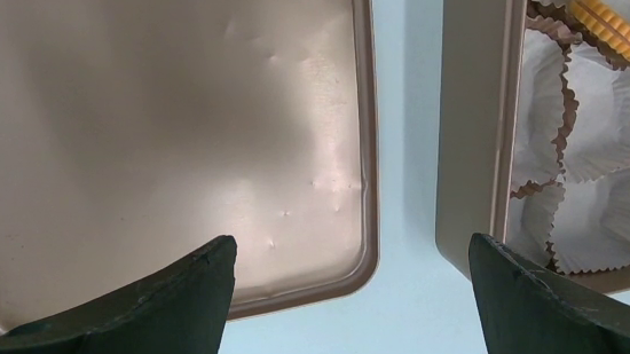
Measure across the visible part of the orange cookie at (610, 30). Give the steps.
Real size ≈ 1.4 cm
Edge pixels: (603, 40), (621, 18)
Size in pixels = sqrt((621 - 603)^2 + (40 - 18)^2) = 28 px
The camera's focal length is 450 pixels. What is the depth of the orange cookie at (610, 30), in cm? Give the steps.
Depth = focal length * real size / size in pixels = 450 * 1.4 / 28 = 22.5 cm
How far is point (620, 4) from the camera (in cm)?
23.4
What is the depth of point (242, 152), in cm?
20.9
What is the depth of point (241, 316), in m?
0.233
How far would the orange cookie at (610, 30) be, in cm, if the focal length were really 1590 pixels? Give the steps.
Depth = focal length * real size / size in pixels = 1590 * 1.4 / 28 = 79.5 cm
